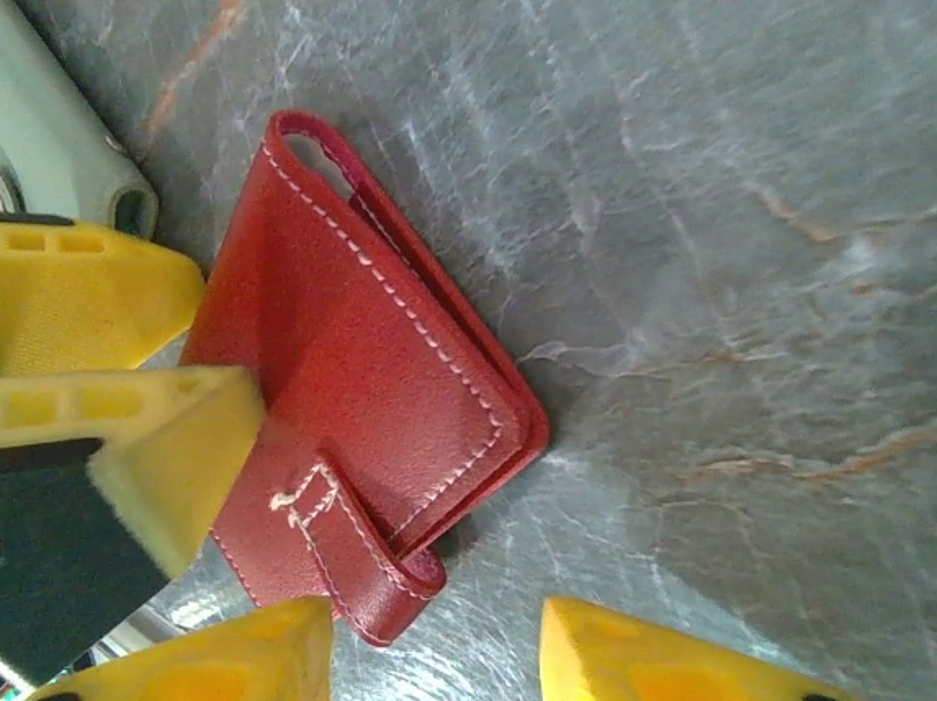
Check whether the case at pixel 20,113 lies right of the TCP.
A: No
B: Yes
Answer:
A
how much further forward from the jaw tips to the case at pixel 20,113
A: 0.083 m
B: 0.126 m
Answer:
B
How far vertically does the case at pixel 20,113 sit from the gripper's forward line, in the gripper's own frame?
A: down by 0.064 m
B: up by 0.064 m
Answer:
B
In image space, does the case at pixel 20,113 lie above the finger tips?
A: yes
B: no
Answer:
A
